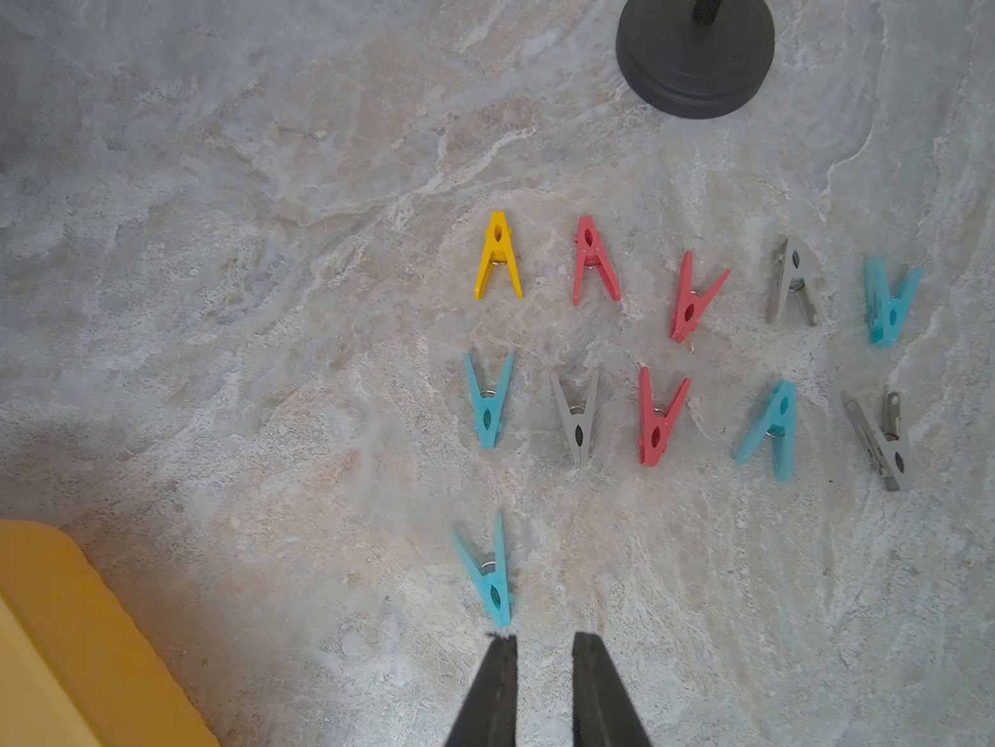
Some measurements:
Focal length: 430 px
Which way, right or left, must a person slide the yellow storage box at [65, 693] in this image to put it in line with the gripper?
Right.

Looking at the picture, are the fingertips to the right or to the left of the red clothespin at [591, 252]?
Left.

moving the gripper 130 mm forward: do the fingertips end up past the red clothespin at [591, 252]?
Nope.

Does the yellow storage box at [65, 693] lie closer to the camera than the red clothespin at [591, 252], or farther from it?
Closer.

